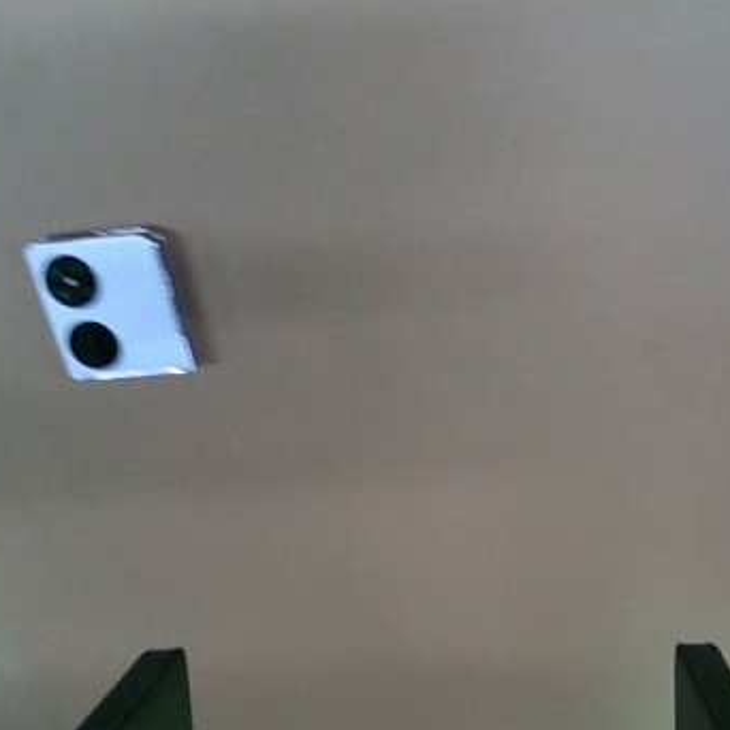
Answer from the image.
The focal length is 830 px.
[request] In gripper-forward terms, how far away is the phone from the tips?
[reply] Approx. 29.8cm.
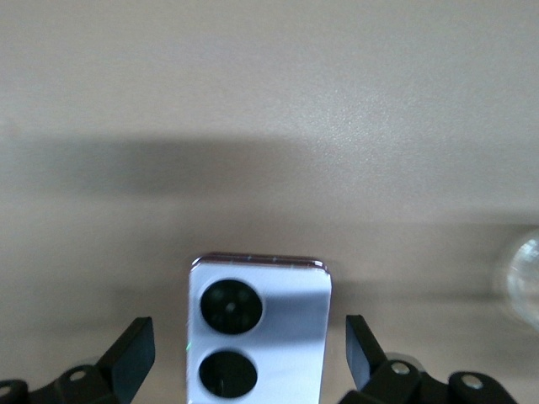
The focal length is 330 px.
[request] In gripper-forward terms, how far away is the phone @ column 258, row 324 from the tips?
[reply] Approx. 0.9cm.
